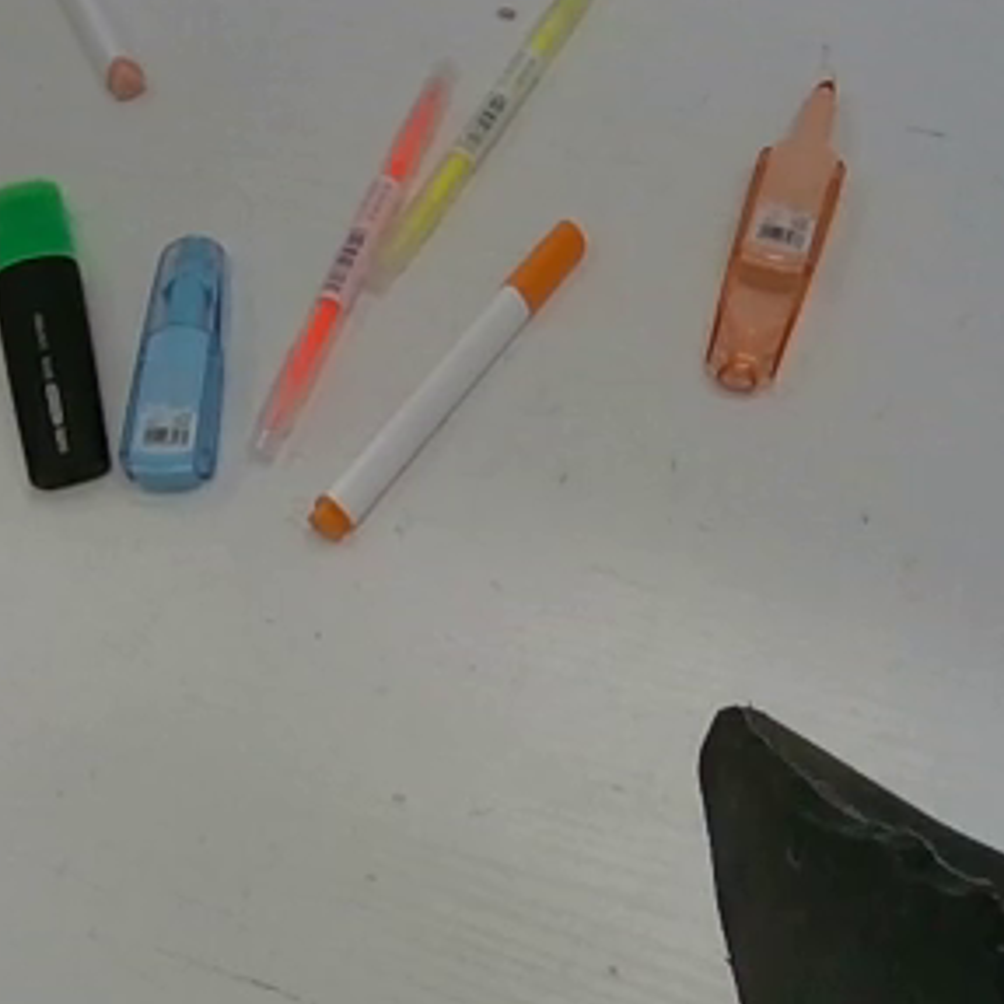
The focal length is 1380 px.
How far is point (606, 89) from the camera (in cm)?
44.2
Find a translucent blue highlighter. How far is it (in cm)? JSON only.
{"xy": [169, 442], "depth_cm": 38.7}
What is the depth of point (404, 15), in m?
0.465
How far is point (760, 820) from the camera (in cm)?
12.9
